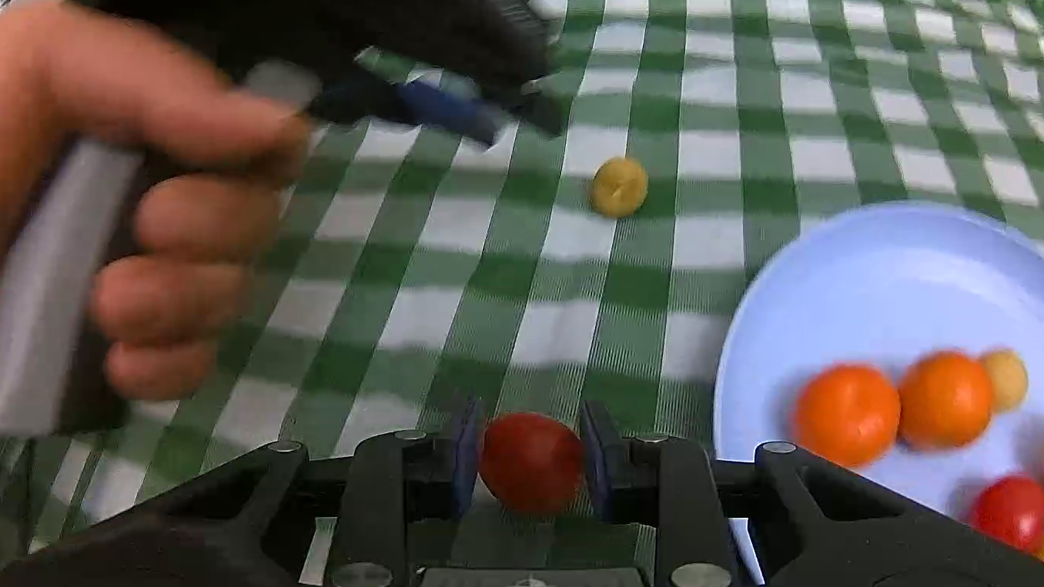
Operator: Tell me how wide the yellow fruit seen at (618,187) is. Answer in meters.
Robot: 0.028 meters.
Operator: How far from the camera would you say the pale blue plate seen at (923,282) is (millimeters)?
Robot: 212 millimeters.
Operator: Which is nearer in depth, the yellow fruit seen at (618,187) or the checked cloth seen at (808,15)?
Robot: The yellow fruit.
